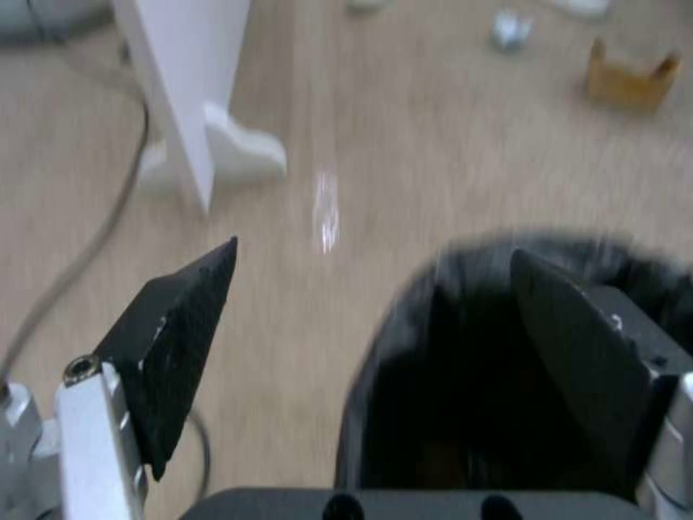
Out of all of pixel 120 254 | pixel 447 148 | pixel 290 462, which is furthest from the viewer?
pixel 447 148

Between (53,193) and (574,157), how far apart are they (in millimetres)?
1027

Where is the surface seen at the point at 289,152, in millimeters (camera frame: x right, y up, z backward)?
(-117, 168, -732)

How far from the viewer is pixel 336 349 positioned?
50.5 centimetres

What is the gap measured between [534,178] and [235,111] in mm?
650

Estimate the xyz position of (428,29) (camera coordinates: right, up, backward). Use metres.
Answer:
(0.233, 0.491, -0.999)

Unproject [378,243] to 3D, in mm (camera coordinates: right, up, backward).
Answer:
(55, 21, -600)

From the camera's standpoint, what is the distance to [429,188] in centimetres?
66.4

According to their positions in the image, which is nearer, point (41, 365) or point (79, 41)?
point (41, 365)

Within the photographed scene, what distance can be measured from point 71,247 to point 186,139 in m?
0.270

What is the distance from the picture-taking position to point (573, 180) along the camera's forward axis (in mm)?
666

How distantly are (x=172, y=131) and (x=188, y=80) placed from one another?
87 mm

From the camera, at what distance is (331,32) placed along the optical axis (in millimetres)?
1004

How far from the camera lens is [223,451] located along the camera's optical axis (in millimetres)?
439

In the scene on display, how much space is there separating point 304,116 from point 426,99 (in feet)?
0.932

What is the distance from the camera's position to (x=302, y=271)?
0.574m

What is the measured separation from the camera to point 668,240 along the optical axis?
58.6cm

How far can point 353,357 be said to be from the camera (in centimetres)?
49.9

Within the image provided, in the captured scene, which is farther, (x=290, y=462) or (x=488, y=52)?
(x=488, y=52)

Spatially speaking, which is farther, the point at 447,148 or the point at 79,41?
the point at 79,41

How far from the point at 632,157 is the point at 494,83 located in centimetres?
31.0

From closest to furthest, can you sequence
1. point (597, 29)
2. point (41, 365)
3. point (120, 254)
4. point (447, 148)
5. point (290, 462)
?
point (290, 462)
point (41, 365)
point (120, 254)
point (447, 148)
point (597, 29)

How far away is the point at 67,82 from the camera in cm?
90.5
